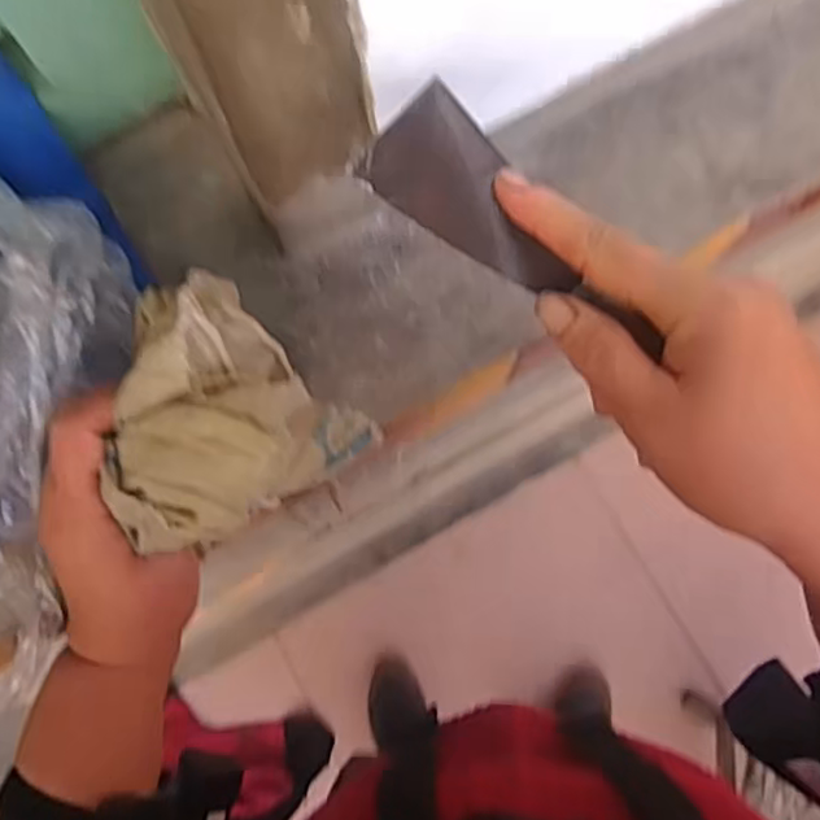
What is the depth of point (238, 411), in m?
0.30
